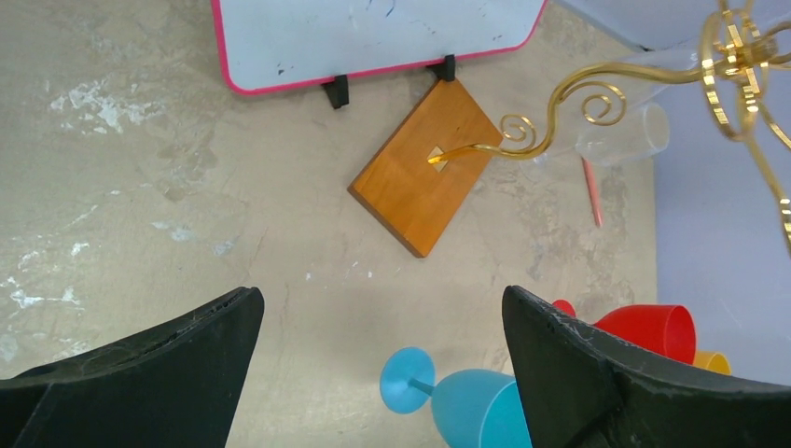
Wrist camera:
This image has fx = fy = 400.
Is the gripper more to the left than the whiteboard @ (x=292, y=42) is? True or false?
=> false
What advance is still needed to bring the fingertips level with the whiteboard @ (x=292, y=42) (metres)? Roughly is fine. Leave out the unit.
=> 0.29
